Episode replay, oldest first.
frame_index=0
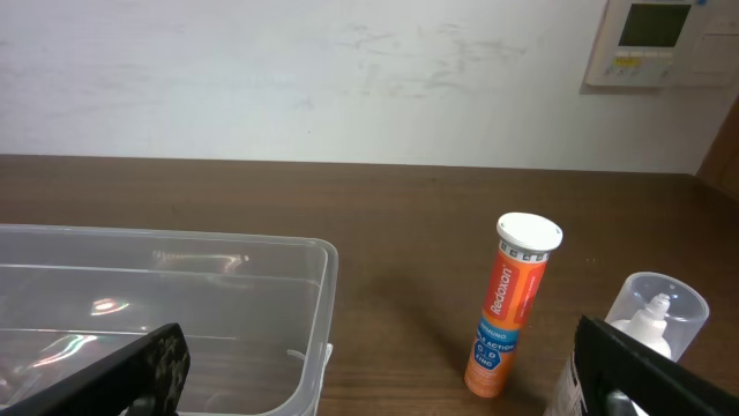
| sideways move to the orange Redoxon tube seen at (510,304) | 0.08m to the right. |
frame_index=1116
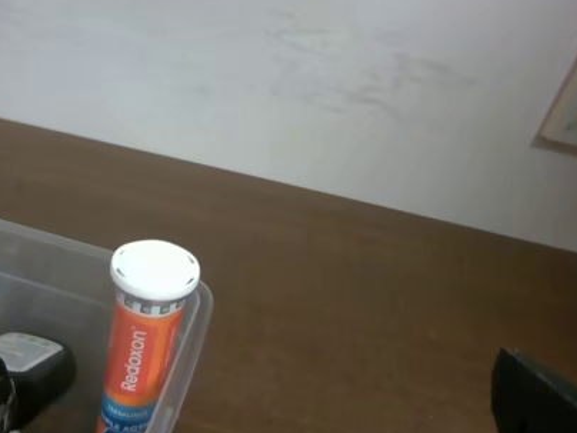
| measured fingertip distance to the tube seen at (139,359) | 0.10m. |
